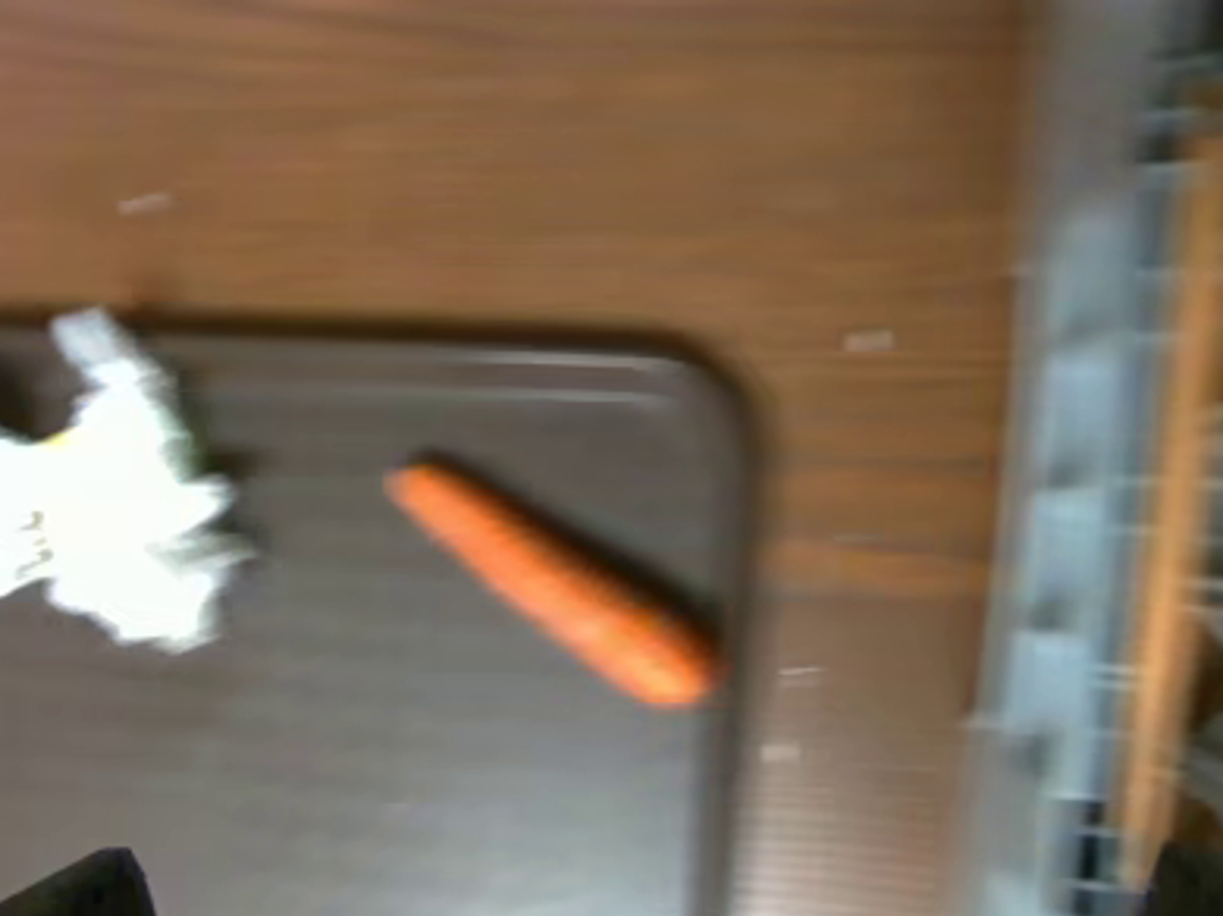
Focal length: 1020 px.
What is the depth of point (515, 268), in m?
0.380
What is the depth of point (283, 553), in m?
0.399
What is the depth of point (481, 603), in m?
0.385
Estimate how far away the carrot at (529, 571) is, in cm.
37.7
